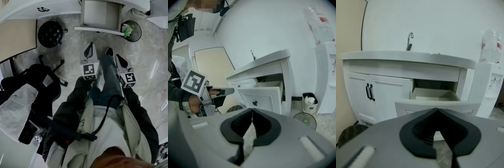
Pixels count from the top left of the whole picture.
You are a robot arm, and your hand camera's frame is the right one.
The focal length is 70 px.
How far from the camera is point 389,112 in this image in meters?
0.49

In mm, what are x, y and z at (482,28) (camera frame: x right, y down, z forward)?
(863, -814, 485)

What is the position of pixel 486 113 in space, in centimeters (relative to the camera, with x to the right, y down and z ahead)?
(91.0, 46.2, 62.1)

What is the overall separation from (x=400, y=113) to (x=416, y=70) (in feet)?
0.76

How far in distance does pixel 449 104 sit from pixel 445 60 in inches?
8.30

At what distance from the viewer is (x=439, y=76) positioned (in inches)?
14.27

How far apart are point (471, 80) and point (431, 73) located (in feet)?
2.54

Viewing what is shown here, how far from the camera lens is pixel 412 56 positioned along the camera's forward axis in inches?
12.01

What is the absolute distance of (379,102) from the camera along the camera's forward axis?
0.47m

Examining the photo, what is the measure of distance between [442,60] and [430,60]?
0.06m

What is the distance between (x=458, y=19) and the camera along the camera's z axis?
0.53m

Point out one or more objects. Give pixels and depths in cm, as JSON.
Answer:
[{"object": "white sink cabinet", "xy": [406, 59], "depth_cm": 31.3}, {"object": "faucet", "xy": [409, 47], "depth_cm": 63.8}]

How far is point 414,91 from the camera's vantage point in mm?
402

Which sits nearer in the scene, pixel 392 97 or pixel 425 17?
pixel 392 97

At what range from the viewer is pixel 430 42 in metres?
0.70

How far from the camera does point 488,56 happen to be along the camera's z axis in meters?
0.50

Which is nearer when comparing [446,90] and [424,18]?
[446,90]

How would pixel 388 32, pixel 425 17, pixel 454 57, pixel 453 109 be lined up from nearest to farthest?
pixel 453 109 → pixel 454 57 → pixel 425 17 → pixel 388 32
